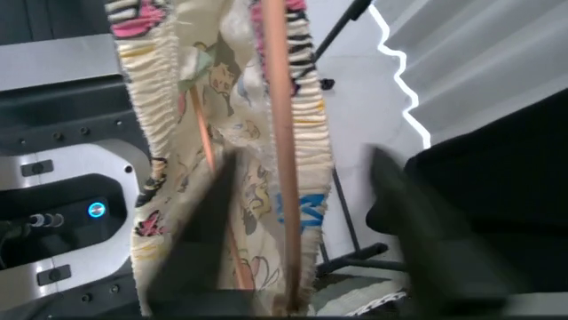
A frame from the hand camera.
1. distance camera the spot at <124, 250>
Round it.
I'd estimate 28 centimeters.
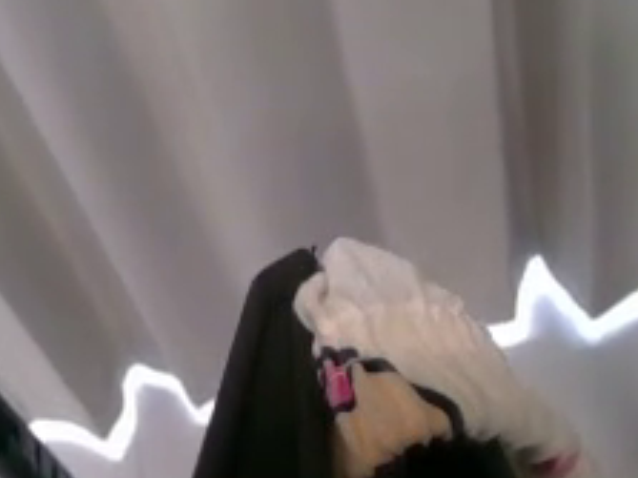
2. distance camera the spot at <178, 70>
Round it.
I'd estimate 96 centimeters.
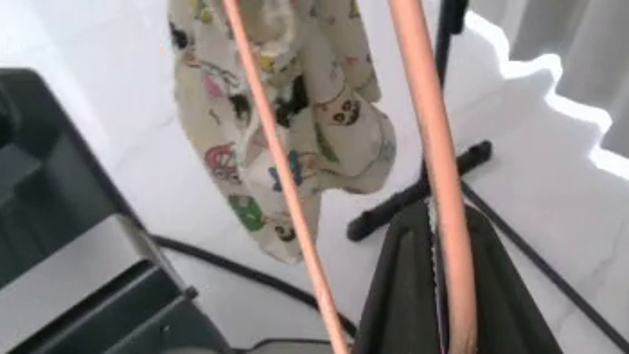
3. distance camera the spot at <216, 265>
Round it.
I'd estimate 122 centimeters.
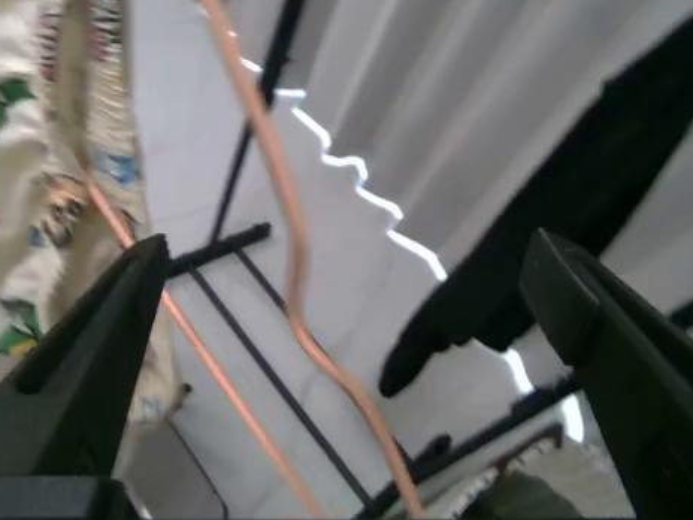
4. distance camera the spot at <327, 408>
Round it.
I'd estimate 113 centimeters.
